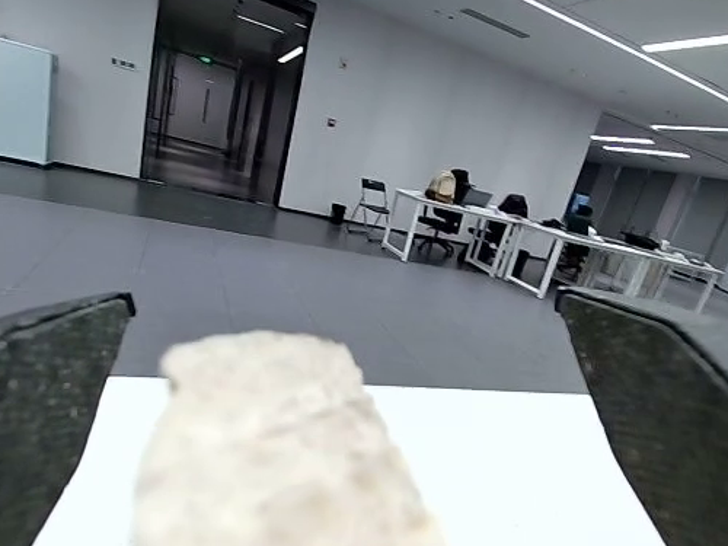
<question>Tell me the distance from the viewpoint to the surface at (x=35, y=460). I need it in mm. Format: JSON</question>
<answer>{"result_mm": 82}</answer>
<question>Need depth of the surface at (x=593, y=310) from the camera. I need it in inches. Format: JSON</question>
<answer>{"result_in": 3.8}</answer>
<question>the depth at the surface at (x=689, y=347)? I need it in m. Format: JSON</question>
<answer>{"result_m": 0.074}</answer>
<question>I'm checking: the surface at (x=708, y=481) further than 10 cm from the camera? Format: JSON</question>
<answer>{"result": false}</answer>
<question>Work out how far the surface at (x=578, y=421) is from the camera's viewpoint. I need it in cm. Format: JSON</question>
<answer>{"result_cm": 57.3}</answer>
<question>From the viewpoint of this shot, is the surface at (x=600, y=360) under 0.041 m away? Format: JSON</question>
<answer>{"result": false}</answer>
